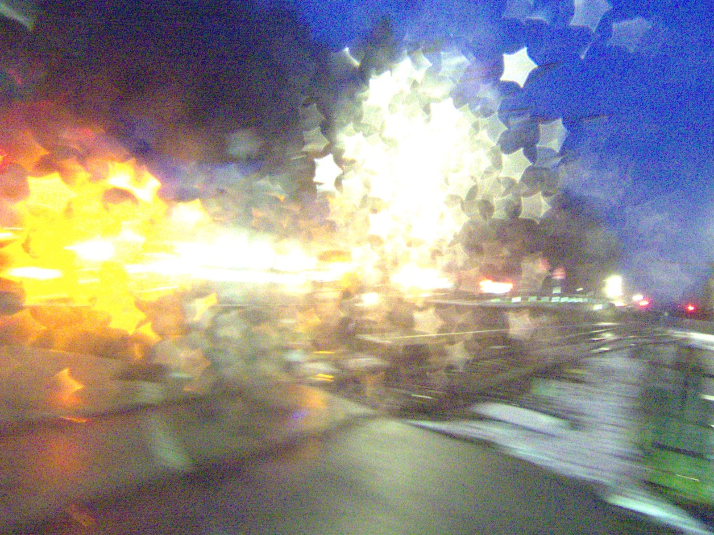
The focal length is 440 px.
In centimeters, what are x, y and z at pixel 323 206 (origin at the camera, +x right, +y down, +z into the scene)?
(-298, -523, 3983)

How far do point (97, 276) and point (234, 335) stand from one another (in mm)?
2116

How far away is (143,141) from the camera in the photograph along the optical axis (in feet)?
126

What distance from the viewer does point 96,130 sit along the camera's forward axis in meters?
29.7

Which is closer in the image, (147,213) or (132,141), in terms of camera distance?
(147,213)

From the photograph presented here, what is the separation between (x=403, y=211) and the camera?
12740 millimetres

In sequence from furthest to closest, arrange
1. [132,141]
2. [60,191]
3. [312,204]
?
[312,204] > [132,141] > [60,191]

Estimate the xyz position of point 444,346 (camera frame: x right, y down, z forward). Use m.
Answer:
(2.24, 1.96, 11.18)

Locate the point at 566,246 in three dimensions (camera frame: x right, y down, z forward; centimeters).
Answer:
(1374, -130, 2857)

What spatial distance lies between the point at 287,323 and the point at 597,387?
641 cm

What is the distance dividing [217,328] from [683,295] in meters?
6.28

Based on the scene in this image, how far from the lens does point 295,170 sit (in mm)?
8400

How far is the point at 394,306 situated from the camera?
12.7 m

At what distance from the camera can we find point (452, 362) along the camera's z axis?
9700 millimetres

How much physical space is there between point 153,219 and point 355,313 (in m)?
24.2

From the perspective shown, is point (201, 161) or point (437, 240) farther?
point (437, 240)

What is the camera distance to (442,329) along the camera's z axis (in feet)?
45.7

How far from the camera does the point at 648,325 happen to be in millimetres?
7031

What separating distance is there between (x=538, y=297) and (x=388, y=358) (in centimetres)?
2307

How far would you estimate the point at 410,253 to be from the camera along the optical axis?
156ft

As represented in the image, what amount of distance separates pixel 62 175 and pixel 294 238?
1496 cm

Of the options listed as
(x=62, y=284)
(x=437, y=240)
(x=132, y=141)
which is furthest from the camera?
(x=437, y=240)

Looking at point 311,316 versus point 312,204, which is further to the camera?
point 312,204
